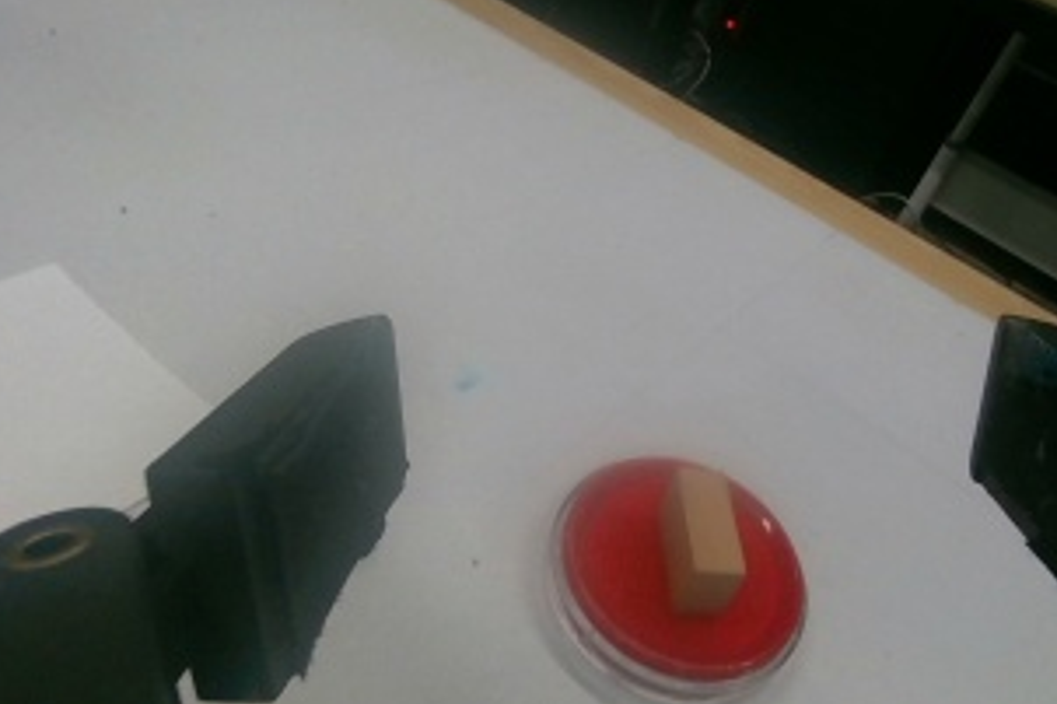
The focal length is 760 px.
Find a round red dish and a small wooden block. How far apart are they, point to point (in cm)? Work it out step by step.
Round red dish: at (624, 607), depth ≈ 20.9 cm
Small wooden block: at (701, 541), depth ≈ 20.5 cm
Gap across the image ≈ 2.8 cm
Depth gap = 20.9 - 20.5 = 0.4 cm
Total distance = √(gap across the image² + depth gap²) = √(2.8² + 0.4²) = 2.8 cm
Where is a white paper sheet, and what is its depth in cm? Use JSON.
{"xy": [8, 390], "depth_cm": 22.3}
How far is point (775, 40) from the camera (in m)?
1.789
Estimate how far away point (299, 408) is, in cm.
7.4
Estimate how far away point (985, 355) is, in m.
0.402
